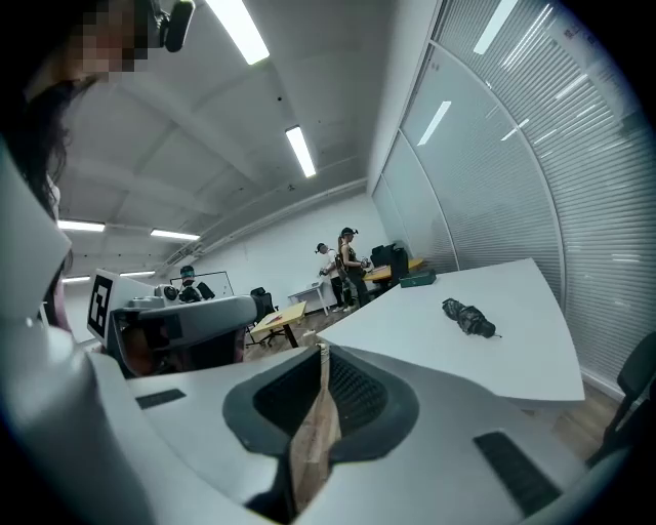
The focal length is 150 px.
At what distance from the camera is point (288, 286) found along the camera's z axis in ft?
12.37

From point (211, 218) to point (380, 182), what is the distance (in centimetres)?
442.0

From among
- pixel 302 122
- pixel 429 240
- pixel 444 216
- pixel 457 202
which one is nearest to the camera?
pixel 457 202

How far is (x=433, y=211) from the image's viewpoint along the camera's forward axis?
153.0 cm

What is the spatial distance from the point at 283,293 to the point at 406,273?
3.11 metres

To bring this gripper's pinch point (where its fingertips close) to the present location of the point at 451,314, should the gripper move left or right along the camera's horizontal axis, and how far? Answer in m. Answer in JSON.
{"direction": "right", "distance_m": 0.463}

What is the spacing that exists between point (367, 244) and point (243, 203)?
11.337ft

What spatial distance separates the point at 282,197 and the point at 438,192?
3.60 metres

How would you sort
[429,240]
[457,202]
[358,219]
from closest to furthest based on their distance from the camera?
[457,202] → [429,240] → [358,219]

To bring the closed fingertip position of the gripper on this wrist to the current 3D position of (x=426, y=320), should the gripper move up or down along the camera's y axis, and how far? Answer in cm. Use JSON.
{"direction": "down", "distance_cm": 18.2}

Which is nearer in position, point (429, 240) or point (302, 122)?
point (429, 240)

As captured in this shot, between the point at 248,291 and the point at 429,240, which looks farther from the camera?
the point at 248,291

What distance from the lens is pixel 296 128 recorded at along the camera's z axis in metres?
1.53

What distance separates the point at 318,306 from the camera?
3.77 m

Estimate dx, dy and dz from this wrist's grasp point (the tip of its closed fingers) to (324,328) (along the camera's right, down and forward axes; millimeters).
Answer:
(-54, 1077, 2511)

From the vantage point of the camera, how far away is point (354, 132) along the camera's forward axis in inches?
105.02

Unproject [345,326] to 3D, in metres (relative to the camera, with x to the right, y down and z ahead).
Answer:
(0.101, 0.347, 0.830)

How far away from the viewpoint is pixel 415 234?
7.016 feet

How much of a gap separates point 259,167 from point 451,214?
3.50m

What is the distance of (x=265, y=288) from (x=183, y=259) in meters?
2.93

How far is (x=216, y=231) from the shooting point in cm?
393.7

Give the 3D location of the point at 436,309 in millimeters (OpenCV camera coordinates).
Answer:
(500, 206, 618)

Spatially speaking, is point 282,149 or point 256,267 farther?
point 256,267

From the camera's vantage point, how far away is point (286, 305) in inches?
148.08

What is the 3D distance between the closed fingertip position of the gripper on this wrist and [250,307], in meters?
0.06

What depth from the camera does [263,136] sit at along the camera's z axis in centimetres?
218.7

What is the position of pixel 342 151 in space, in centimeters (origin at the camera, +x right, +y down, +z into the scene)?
(35.0, -264.9, 314.4)
